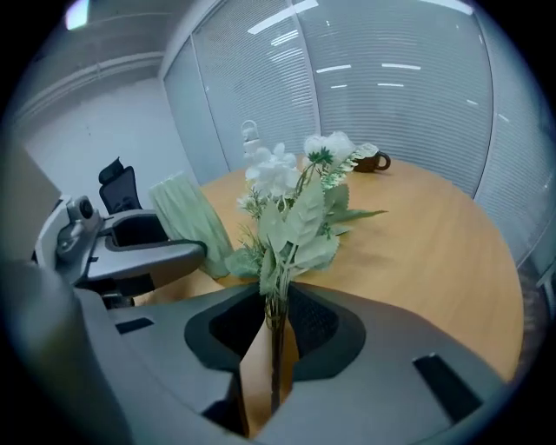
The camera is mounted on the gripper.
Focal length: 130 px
Compared with pixel column 186, row 241, pixel column 267, row 134 is farther from the lens by 79.9 centimeters.
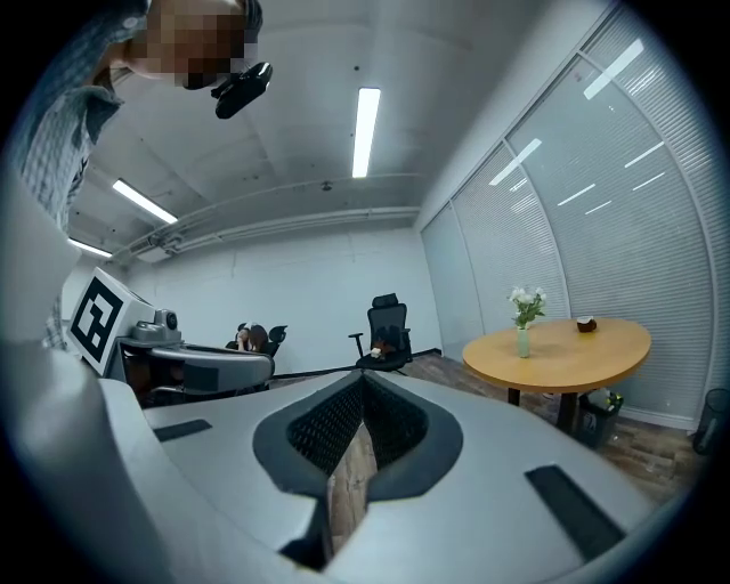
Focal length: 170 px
Compared with pixel column 484, row 389, pixel column 403, row 224 is farther from the lens by 179.8 centimeters.
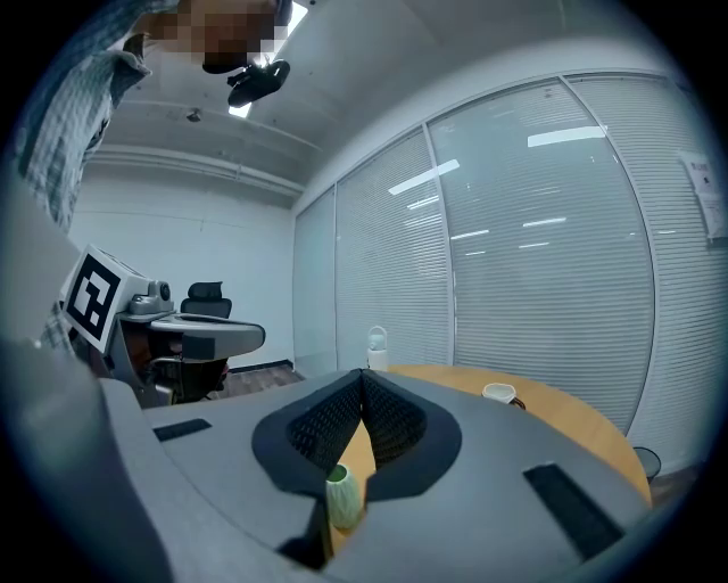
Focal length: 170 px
Compared with pixel column 225, row 335, pixel column 373, row 270 is farther from the lens by 115.2 centimeters.
